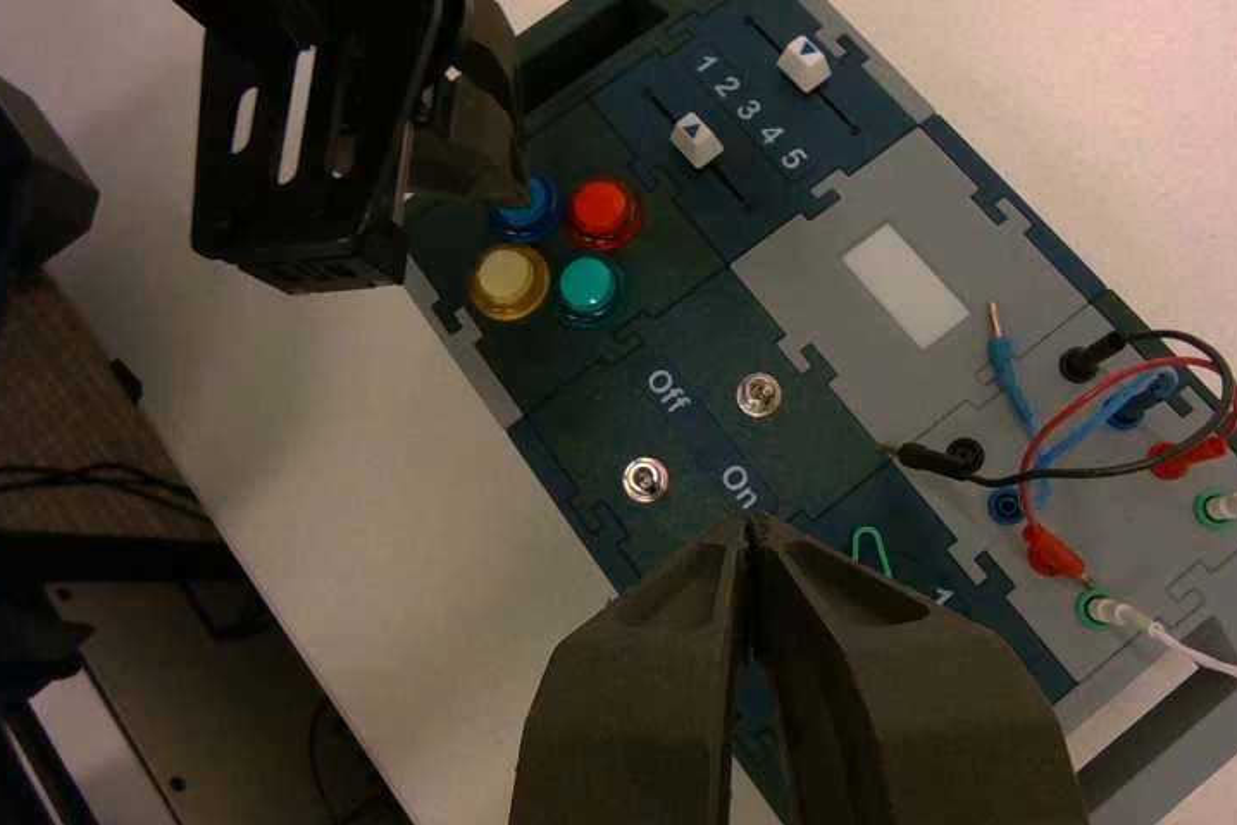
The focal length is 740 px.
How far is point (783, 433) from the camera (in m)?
0.273
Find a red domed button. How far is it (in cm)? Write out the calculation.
Pixel: (605, 219)
Edge pixels: (606, 179), (606, 250)
Size in the image = 250 - 179 = 71 px
Actual size: about 2.8 cm
Distance = focal length * actual size / size in the image = 740 * 2.8 / 71 = 29.2 cm
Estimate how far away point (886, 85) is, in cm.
30.0
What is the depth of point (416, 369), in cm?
37.7
